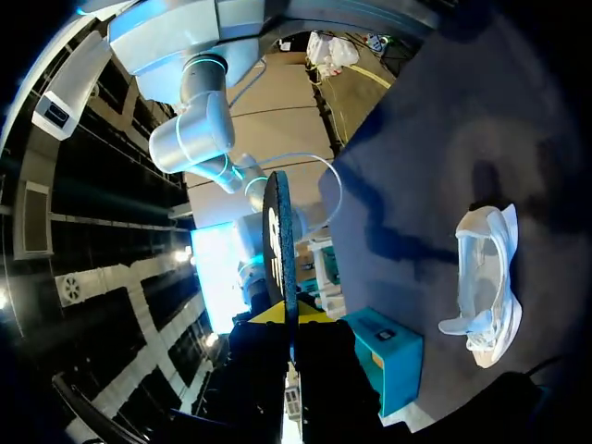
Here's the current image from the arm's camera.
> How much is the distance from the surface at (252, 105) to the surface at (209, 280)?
About 2.13 metres, straight-line.
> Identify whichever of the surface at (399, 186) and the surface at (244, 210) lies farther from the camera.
The surface at (244, 210) is the farther one.
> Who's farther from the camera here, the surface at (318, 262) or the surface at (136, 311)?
That's the surface at (136, 311).
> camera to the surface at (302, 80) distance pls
The camera is 2.26 metres from the surface at (302, 80).
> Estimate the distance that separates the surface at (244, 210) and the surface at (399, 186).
That's roughly 1.86 metres.
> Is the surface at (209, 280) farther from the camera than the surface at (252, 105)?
no
